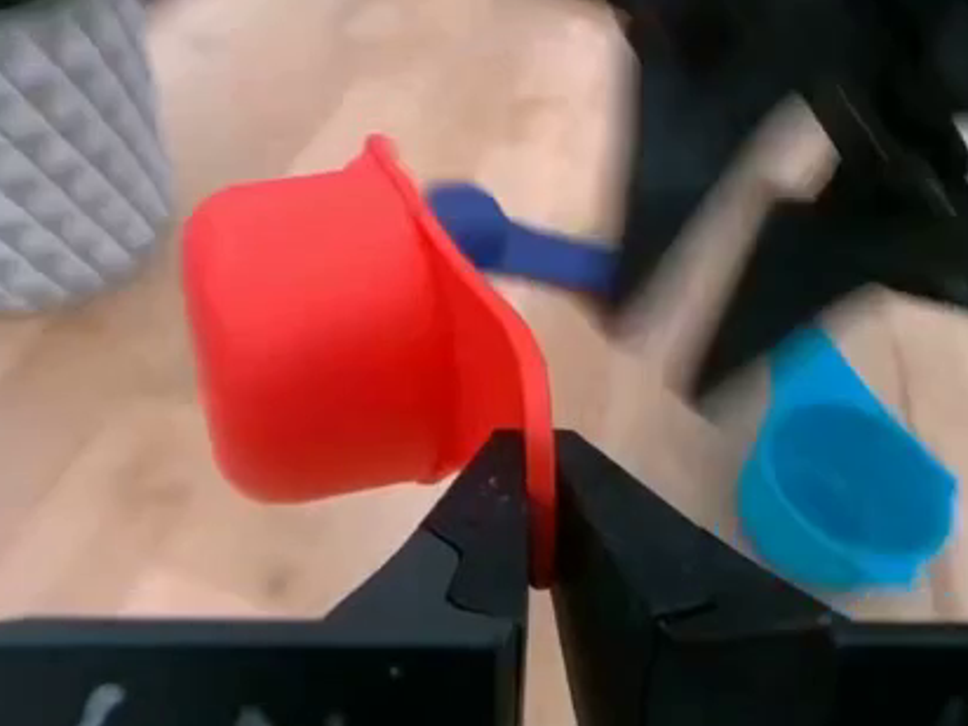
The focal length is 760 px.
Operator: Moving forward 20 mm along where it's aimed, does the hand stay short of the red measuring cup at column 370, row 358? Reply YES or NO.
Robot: YES
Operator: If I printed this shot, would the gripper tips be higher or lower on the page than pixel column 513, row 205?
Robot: lower
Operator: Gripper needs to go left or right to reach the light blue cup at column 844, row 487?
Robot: right
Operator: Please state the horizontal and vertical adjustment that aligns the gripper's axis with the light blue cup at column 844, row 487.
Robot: right 0.144 m, down 0.103 m
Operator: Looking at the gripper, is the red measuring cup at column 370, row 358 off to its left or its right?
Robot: left
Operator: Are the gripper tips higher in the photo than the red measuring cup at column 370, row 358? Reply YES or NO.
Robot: NO
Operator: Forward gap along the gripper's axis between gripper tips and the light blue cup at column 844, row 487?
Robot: 0.173 m
